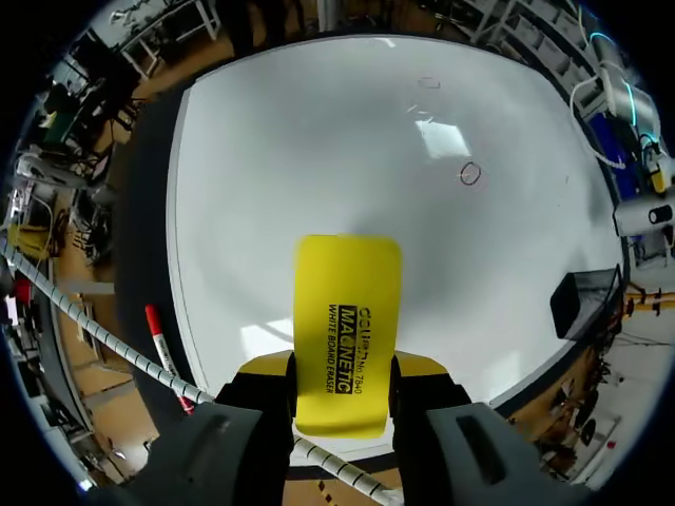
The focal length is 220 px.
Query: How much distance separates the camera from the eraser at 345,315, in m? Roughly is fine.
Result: 0.09 meters
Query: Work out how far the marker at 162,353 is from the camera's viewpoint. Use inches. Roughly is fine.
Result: 7 inches
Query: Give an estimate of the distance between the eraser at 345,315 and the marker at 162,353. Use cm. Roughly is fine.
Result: 25 centimeters
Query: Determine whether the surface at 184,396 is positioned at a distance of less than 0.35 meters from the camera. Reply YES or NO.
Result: YES
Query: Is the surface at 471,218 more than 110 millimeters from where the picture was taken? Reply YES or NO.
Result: YES
